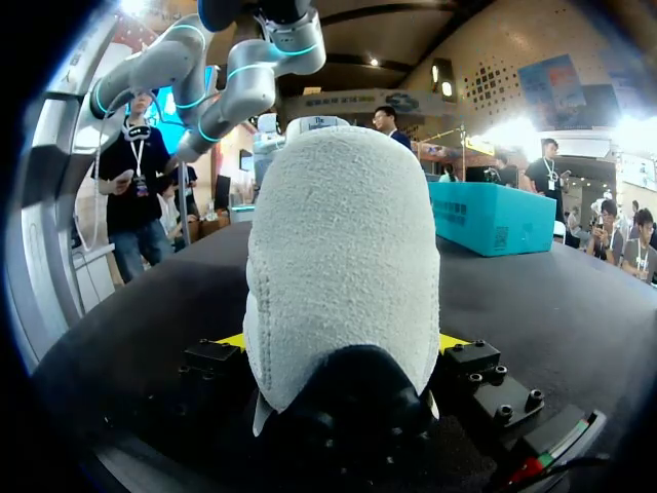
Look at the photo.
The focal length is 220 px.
Note to self: check how much farther the spot at pixel (180,233) is from the camera than the spot at pixel (279,388).
Answer:
145.3 cm
Compute the depth of the box at (493,216) in camera coordinates.
Answer:
32.8 cm
Is the spot at pixel (204,285) nearer to the camera than the spot at pixel (463,92), or the other way round?
Answer:
The spot at pixel (204,285)
Does the gap between the lens and the spot at pixel (200,176) exceed 800 cm? True or false?
Answer:
False
Under 1000 cm from the camera, the spot at pixel (449,118)? True or false?
Answer:
True
